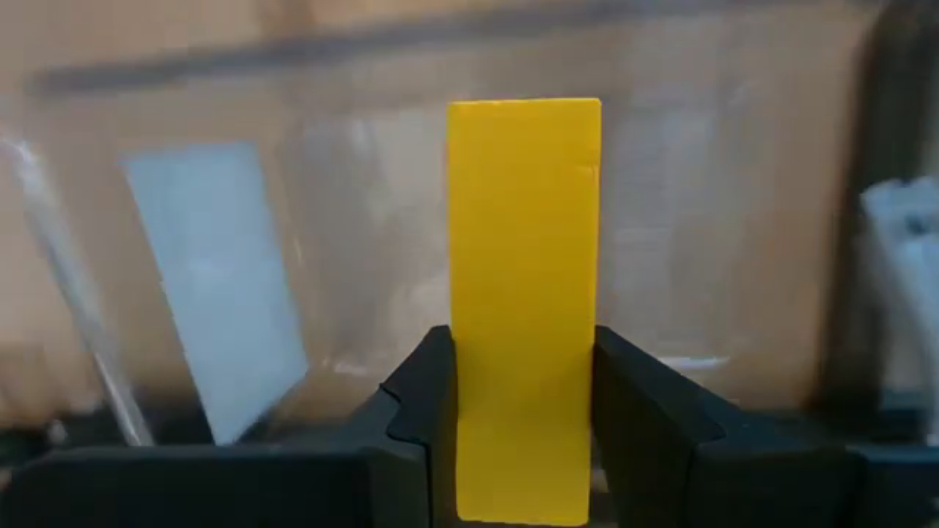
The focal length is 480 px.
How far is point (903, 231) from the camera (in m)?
0.22
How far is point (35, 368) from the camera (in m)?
0.27
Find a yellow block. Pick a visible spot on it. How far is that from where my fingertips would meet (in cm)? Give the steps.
Where the fingertips would meet: pixel (517, 351), depth ≈ 11.0 cm
Yellow block: pixel (523, 148), depth ≈ 9.0 cm
Forward = object depth − fingertip depth = 9.0 − 11.0 = -2.0 cm
Right of the fingertips ≈ -0.1 cm
Down from the fingertips ≈ -4.2 cm
Straight-line distance = √(forward² + right² + down²) = √((-2.0)² + (-0.1)² + (-4.2)²) = 4.7 cm
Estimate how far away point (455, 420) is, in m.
0.09
